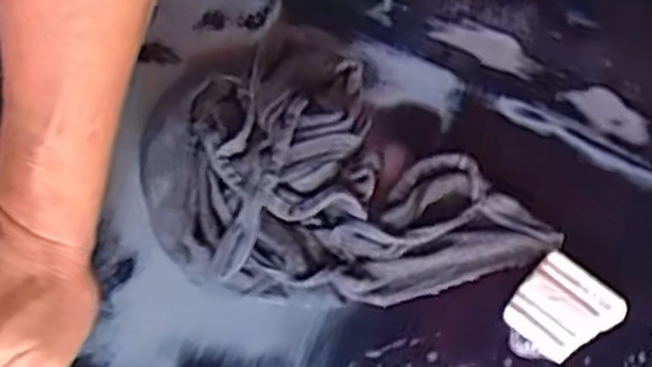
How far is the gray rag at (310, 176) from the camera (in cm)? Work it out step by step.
Opposite edges: (143, 197), (561, 235)
Physical span ≈ 22.9 cm
Span in pixels = sqrt((561 - 143)^2 + (235 - 197)^2) = 420 px
Focal length ≈ 820 px
Distance from the camera = focal length * physical span / span in pixels = 820 * 22.9 / 420 = 44.7 cm
